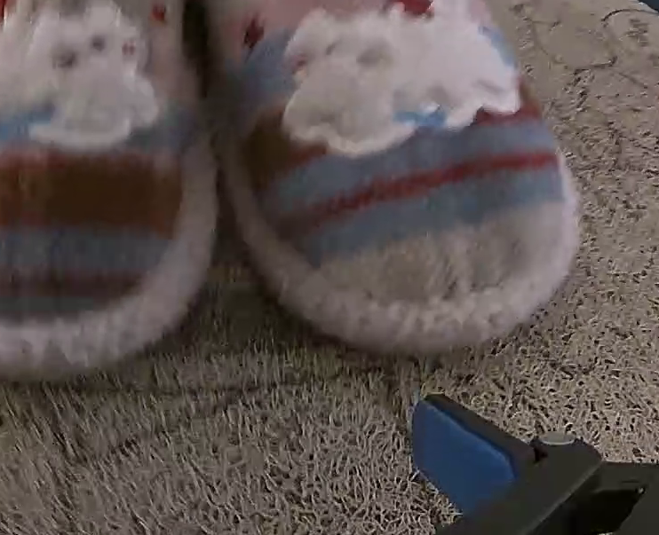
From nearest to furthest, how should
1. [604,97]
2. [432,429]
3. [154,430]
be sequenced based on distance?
[432,429], [154,430], [604,97]

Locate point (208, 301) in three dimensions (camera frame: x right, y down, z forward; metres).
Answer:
(-0.039, 0.011, 0.211)

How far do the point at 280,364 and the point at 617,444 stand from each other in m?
0.115

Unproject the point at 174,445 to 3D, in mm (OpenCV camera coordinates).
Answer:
(-43, 51, 180)

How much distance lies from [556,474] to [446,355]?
0.126m

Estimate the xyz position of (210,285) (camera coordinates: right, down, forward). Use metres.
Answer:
(-0.038, 0.006, 0.215)

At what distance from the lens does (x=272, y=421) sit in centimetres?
19.0

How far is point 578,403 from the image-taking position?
0.680 ft

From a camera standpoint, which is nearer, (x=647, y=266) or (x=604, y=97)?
(x=647, y=266)

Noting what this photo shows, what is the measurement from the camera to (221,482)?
176 millimetres

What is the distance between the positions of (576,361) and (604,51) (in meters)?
0.209

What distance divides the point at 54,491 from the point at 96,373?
1.54 inches

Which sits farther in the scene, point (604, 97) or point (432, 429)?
point (604, 97)

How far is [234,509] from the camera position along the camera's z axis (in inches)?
6.77

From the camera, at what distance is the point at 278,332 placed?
0.682ft

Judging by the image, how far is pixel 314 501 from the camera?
177 millimetres

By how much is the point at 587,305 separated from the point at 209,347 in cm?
13.5

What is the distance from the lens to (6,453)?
0.552 feet

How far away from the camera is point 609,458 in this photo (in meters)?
0.197

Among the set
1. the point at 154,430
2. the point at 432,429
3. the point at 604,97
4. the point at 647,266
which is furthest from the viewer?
the point at 604,97

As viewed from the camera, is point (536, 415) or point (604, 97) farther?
point (604, 97)

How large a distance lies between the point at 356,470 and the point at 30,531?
9.2 centimetres

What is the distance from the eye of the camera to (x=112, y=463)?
0.174 m
